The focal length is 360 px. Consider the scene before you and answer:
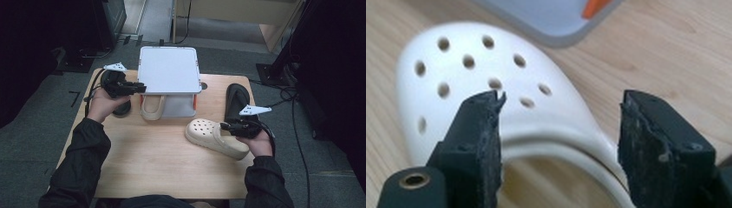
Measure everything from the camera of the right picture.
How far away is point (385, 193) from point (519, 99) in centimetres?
10.6

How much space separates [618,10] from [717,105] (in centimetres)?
10.7

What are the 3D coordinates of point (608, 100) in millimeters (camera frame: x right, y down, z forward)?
(39, -2, 246)

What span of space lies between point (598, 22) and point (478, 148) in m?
0.225

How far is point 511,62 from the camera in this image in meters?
0.188

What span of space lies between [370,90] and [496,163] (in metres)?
0.212

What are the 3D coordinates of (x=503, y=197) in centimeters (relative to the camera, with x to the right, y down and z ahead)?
(-2.7, 5.5, 21.3)

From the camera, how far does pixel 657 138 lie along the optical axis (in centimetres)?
8.1

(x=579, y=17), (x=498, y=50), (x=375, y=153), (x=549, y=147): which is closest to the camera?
(x=549, y=147)

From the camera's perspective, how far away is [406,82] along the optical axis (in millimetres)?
184

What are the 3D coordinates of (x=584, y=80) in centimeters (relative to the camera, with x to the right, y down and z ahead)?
(2.5, -1.6, 25.6)

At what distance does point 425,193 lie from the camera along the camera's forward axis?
0.212 feet

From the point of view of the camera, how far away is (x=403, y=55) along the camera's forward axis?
197mm

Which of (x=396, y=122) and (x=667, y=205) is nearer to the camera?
(x=667, y=205)

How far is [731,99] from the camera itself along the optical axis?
240 millimetres

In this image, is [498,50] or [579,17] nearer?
[498,50]

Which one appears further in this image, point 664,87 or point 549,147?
point 664,87

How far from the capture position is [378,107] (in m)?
0.255

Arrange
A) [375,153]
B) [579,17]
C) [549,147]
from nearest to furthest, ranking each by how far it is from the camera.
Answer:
[549,147]
[375,153]
[579,17]

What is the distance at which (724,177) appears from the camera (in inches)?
2.81

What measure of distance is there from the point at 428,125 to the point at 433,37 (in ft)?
0.195

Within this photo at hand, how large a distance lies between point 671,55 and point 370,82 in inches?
8.82

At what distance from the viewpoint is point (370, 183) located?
223 mm
